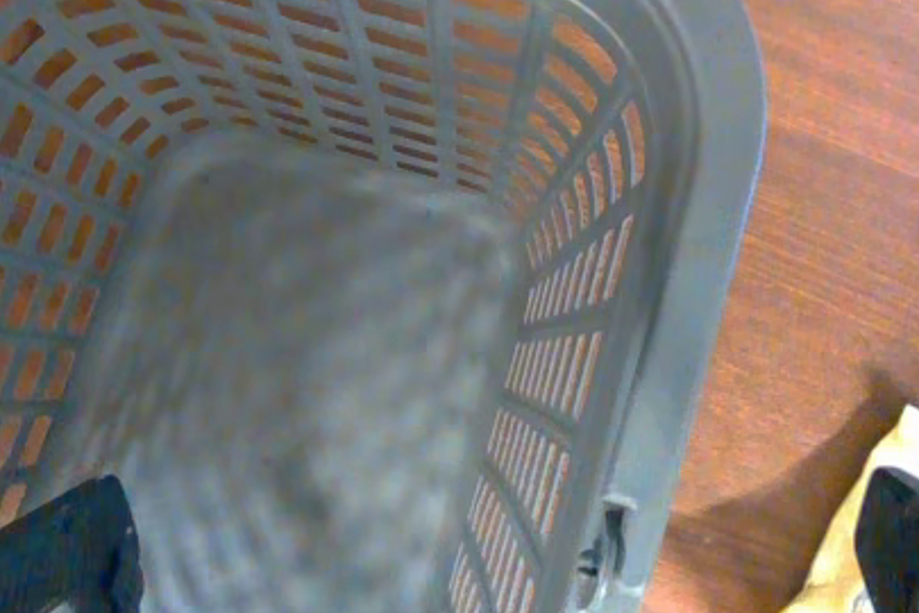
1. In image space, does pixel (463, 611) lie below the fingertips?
yes
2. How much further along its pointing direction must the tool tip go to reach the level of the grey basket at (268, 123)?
33.5 centimetres
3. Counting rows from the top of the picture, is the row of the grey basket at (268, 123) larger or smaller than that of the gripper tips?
smaller
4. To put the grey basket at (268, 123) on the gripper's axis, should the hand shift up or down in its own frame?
down
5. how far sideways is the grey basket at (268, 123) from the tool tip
13.2 centimetres left
